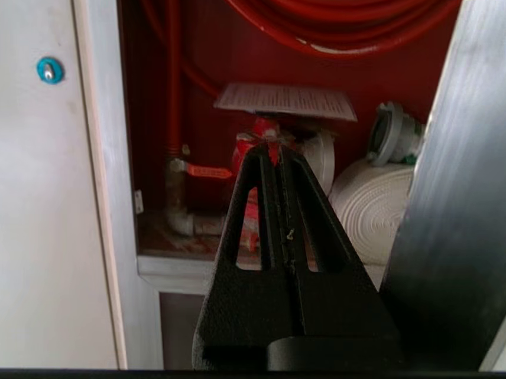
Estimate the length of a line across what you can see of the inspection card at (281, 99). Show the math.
Real size ~ 19.7 cm
Edge pixels: (220, 94), (352, 106)
Size in pixels = sqrt((352 - 220)**2 + (106 - 94)**2) = 133 px
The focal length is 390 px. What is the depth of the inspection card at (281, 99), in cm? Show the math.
Distance from the camera = focal length * real size / size in pixels = 390 * 19.7 / 133 = 57.8 cm
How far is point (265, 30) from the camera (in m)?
0.534
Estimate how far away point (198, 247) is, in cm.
70.0
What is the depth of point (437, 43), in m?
0.619
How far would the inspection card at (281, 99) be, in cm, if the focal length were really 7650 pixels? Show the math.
Distance from the camera = focal length * real size / size in pixels = 7650 * 19.7 / 133 = 1133.1 cm
